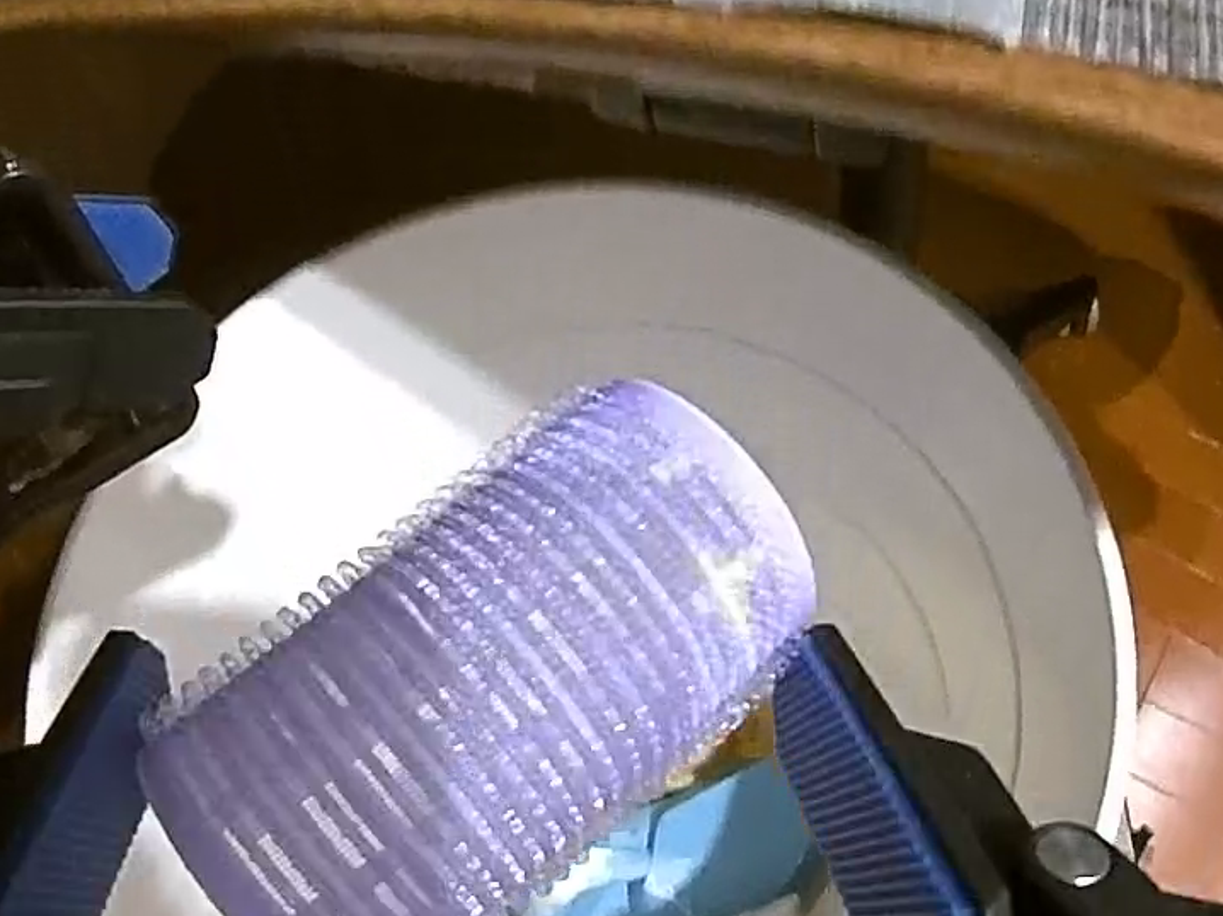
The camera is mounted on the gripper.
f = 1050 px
Operator: If the hand sits mid-frame, which side of it, right or left, has more room to spare because of the purple hair roller?
Robot: right
Operator: Suppose the planner flips the frame vertically. Which side, left or right, holds the purple hair roller?
Robot: left
